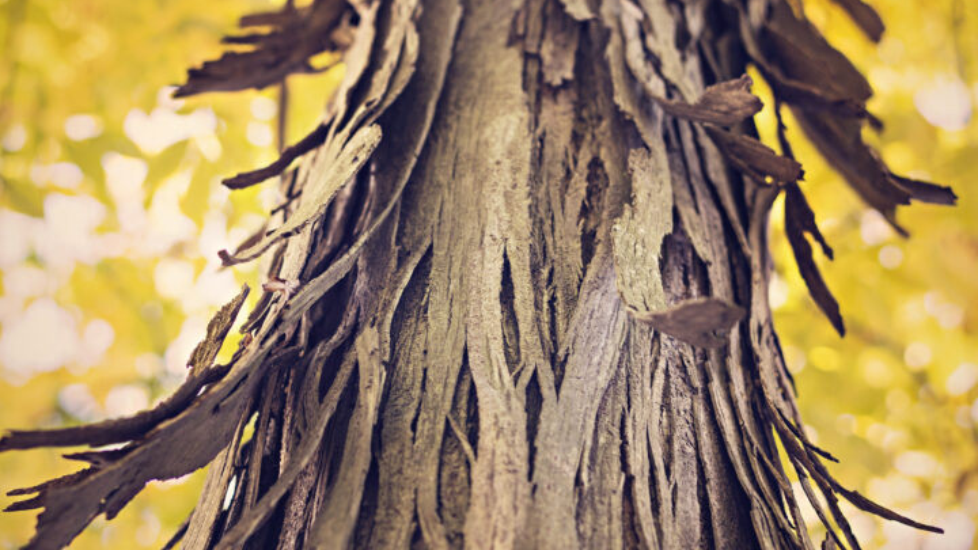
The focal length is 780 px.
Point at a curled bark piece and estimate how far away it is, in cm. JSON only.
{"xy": [317, 192], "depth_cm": 48.7}
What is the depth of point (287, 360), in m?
0.457
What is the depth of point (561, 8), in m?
0.623
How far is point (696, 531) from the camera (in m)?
0.407
